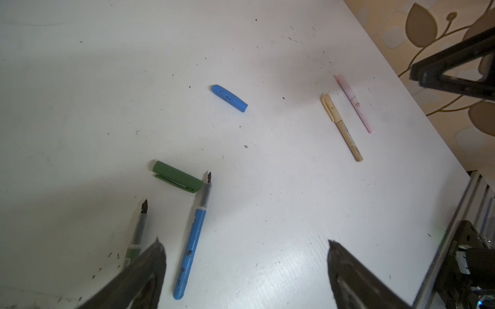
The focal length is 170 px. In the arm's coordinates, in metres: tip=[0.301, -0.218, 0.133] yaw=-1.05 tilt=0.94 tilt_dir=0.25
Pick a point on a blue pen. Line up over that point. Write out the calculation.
Blue pen: at (200, 214)
Going straight down, the gripper lands at: (209, 246)
Error right in the image: about -0.015 m
Error up in the image: about 0.030 m
Image right, in the arm's axes = (cos(yaw), sin(yaw)) = (cos(-1.05), sin(-1.05)) = (0.498, -0.867)
Image up, in the arm's axes = (-sin(yaw), cos(yaw)) = (0.867, 0.498)
Move = error right * image right + error up * image up = -0.015 * (0.498, -0.867) + 0.030 * (0.867, 0.498) = (0.019, 0.028) m
Goal = tip + move = (0.301, -0.218) + (0.019, 0.028) = (0.320, -0.190) m
Distance to move = sqrt(0.019^2 + 0.028^2) = 0.034 m
Lined up before moving (within 0.02 m)? 0.034 >= 0.02, so no
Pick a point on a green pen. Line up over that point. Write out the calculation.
Green pen: at (133, 252)
Going straight down, the gripper lands at: (209, 246)
Error right in the image: about -0.074 m
Error up in the image: about -0.004 m
Image right, in the arm's axes = (cos(yaw), sin(yaw)) = (cos(-1.05), sin(-1.05)) = (0.498, -0.867)
Image up, in the arm's axes = (-sin(yaw), cos(yaw)) = (0.867, 0.498)
Move = error right * image right + error up * image up = -0.074 * (0.498, -0.867) + (-0.004) * (0.867, 0.498) = (-0.040, 0.062) m
Goal = tip + move = (0.301, -0.218) + (-0.040, 0.062) = (0.261, -0.156) m
Distance to move = sqrt((-0.040)^2 + 0.062^2) = 0.074 m
Lined up before moving (within 0.02 m)? 0.074 >= 0.02, so no
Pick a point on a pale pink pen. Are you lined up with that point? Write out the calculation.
Pale pink pen: at (341, 79)
Going straight down, the gripper lands at: (209, 246)
Error right in the image: about 0.263 m
Error up in the image: about 0.304 m
Image right, in the arm's axes = (cos(yaw), sin(yaw)) = (cos(-1.05), sin(-1.05)) = (0.498, -0.867)
Image up, in the arm's axes = (-sin(yaw), cos(yaw)) = (0.867, 0.498)
Move = error right * image right + error up * image up = 0.263 * (0.498, -0.867) + 0.304 * (0.867, 0.498) = (0.395, -0.077) m
Goal = tip + move = (0.301, -0.218) + (0.395, -0.077) = (0.696, -0.295) m
Distance to move = sqrt(0.395^2 + (-0.077)^2) = 0.402 m
Lined up (within 0.02 m)? 0.402 >= 0.02, so no
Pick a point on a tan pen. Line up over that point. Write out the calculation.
Tan pen: at (332, 112)
Going straight down, the gripper lands at: (209, 246)
Error right in the image: about 0.217 m
Error up in the image: about 0.213 m
Image right, in the arm's axes = (cos(yaw), sin(yaw)) = (cos(-1.05), sin(-1.05)) = (0.498, -0.867)
Image up, in the arm's axes = (-sin(yaw), cos(yaw)) = (0.867, 0.498)
Move = error right * image right + error up * image up = 0.217 * (0.498, -0.867) + 0.213 * (0.867, 0.498) = (0.293, -0.082) m
Goal = tip + move = (0.301, -0.218) + (0.293, -0.082) = (0.594, -0.300) m
Distance to move = sqrt(0.293^2 + (-0.082)^2) = 0.304 m
Lined up before moving (within 0.02 m)? 0.304 >= 0.02, so no
